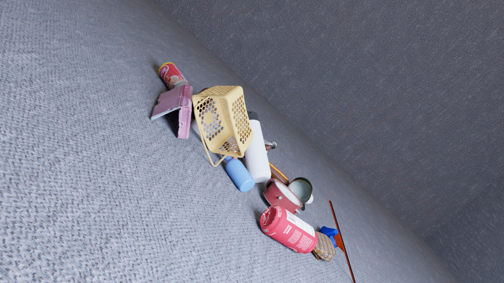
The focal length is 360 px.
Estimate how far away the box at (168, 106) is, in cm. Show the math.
Opposite edges: (184, 84), (183, 139)
Physical size across the view ≈ 15.2 cm
Apparent size = √((184 - 183)² + (139 - 84)²) = 55 px
Distance = focal length · physical size / apparent size = 360 · 15.2 / 55 = 99.5 cm
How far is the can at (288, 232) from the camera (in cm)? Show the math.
Opposite edges: (262, 214), (315, 245)
Physical size across the view ≈ 15.1 cm
Apparent size = √((315 - 262)² + (245 - 214)²) = 61 px
Distance = focal length · physical size / apparent size = 360 · 15.1 / 61 = 89.1 cm
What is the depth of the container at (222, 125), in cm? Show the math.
Opposite edges: (214, 86), (230, 156)
Physical size across the view ≈ 19.4 cm
Apparent size = √((230 - 214)² + (156 - 86)²) = 72 px
Distance = focal length · physical size / apparent size = 360 · 19.4 / 72 = 97.0 cm
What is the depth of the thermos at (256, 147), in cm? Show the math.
Opposite edges: (247, 112), (261, 182)
Physical size across the view ≈ 22.0 cm
Apparent size = √((261 - 247)² + (182 - 112)²) = 71 px
Distance = focal length · physical size / apparent size = 360 · 22.0 / 71 = 111.5 cm
